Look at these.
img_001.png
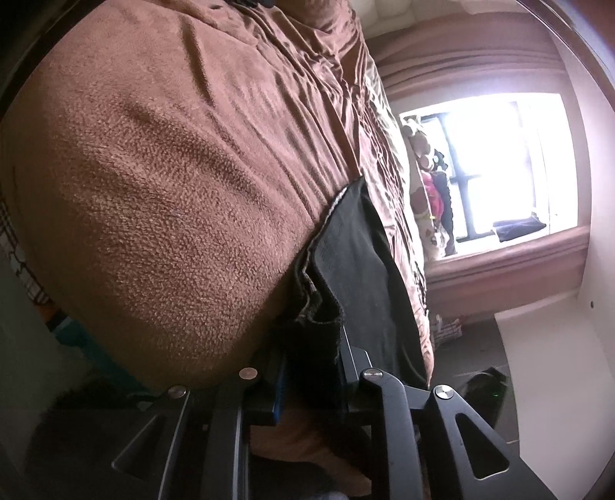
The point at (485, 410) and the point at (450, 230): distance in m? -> around 2.069 m
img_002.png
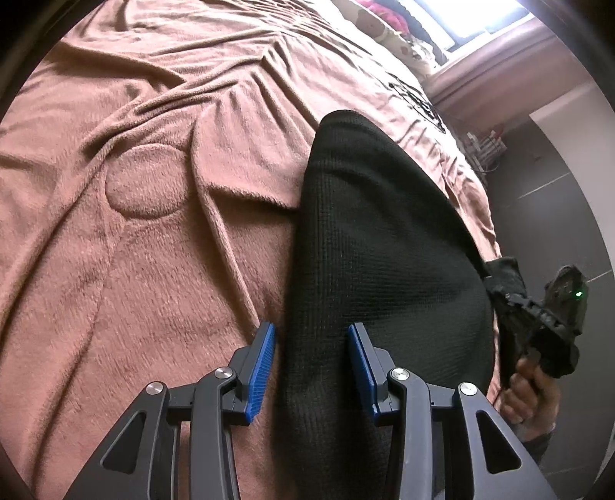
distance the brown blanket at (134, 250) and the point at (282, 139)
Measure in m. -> around 0.140 m
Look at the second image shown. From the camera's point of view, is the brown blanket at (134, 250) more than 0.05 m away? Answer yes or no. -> yes
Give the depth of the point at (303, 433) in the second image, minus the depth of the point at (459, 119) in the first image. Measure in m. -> -1.637 m
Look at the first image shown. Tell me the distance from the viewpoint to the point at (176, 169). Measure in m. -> around 0.078 m
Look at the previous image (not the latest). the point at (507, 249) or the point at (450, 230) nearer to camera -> the point at (507, 249)
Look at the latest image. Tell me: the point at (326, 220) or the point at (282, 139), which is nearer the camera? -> the point at (326, 220)
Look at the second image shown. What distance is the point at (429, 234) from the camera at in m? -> around 0.177 m
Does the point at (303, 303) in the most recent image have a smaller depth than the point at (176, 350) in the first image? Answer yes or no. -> no
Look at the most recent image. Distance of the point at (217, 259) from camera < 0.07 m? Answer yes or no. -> no
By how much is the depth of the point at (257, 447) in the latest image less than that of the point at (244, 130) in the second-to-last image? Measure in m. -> 0.041 m
